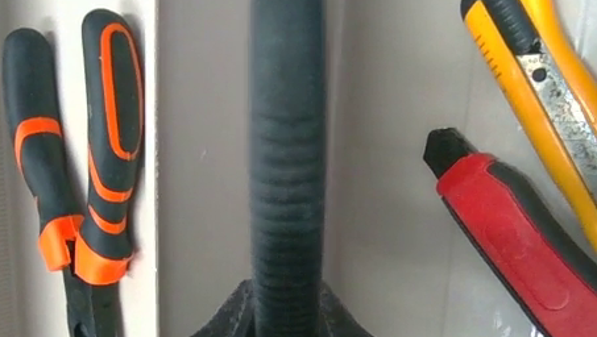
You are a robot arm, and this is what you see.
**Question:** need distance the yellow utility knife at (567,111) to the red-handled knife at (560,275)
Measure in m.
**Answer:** ~0.063 metres.

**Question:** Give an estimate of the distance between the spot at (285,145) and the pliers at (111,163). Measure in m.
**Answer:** ~0.130 metres.

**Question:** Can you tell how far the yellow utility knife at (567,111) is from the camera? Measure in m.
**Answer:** ~0.217 metres.

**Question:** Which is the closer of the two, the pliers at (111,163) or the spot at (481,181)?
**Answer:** The pliers at (111,163).

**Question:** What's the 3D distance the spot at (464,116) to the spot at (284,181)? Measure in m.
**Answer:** ~0.194 metres.

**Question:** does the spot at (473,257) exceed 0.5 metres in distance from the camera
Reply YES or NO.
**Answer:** NO.

